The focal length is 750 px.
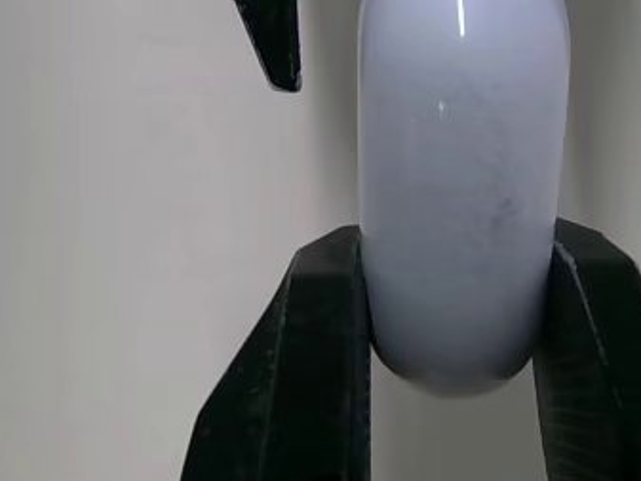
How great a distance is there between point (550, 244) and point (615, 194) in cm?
10.4

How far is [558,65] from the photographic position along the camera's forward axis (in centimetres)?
7.1

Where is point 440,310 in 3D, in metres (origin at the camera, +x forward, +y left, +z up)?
(0.075, -0.012, -0.007)

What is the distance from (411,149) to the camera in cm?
7.0

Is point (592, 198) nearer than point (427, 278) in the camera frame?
No

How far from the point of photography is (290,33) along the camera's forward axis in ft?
0.28

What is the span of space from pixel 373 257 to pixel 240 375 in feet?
0.06

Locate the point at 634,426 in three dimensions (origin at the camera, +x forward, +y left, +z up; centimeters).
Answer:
(6.1, -2.6, -1.6)

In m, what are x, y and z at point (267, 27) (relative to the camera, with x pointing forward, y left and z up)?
(0.083, 0.006, 0.024)

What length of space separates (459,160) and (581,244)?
20 mm

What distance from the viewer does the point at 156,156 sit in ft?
0.55

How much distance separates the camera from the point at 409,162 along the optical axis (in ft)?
0.23

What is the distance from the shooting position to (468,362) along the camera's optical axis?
0.08 meters

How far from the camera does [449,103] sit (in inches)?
2.67

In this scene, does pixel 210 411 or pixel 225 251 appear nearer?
pixel 210 411

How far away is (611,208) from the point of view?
171 mm

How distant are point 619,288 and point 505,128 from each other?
0.02 meters

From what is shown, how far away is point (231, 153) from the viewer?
0.17 meters
